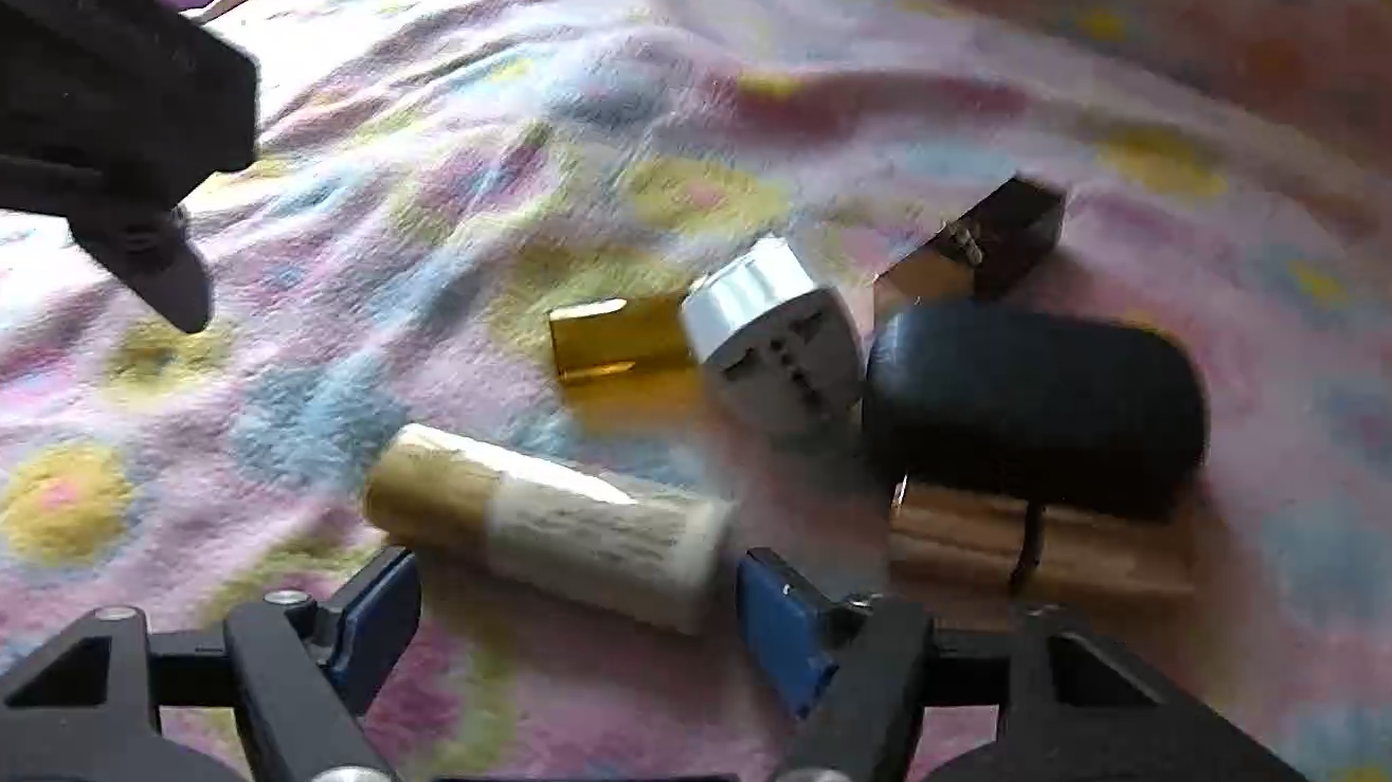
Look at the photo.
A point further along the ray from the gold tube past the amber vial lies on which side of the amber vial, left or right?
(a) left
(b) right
a
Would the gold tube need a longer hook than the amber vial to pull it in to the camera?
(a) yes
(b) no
b
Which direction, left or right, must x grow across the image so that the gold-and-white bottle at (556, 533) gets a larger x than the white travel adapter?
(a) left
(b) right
a
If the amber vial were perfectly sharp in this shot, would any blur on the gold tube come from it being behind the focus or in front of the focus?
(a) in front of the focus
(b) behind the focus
a
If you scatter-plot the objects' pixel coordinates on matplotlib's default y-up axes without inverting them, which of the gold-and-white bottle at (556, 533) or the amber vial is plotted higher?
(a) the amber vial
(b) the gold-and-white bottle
b
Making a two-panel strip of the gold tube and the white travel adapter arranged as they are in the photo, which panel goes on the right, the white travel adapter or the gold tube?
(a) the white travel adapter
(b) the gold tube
b
